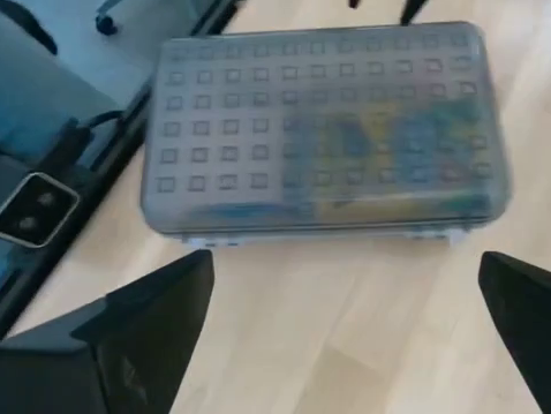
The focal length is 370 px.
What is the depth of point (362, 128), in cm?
20.9
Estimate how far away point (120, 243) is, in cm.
26.3
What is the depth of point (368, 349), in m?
0.233
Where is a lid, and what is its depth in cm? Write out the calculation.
Pixel: (325, 129)
Edges: (147, 134), (497, 121)
Size in pixels = √((497 - 147)² + (134 - 121)²) = 350 px
Actual size ≈ 19.8 cm
Depth = focal length × actual size / size in pixels = 370 × 19.8 / 350 = 20.9 cm
